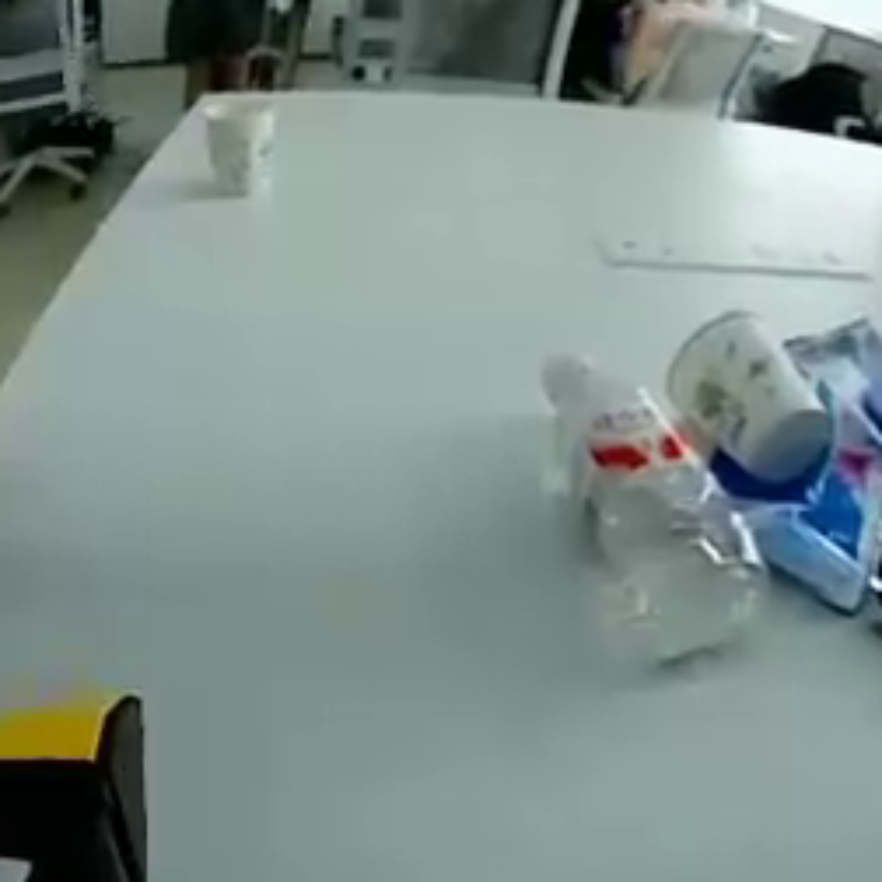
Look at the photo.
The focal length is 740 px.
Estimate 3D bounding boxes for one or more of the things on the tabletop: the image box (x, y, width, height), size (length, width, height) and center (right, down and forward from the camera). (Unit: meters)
clear plastic bottle: [542, 354, 224, 308], [0.165, 0.051, 0.055], [0.085, 0.022, 0.341] m

